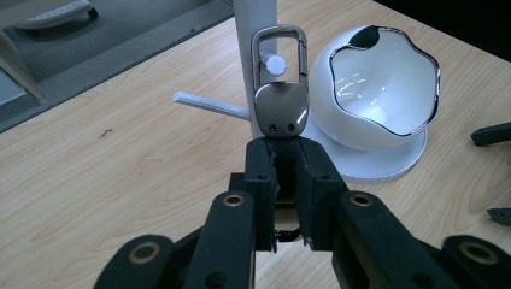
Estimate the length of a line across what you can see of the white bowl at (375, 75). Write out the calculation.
Physical span ≈ 12.3 cm
Edges: (374, 27), (374, 149)
Span in pixels = 149 - 27 = 122 px
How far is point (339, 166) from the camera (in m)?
0.29
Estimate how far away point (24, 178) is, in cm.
32.1
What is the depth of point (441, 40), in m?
0.43
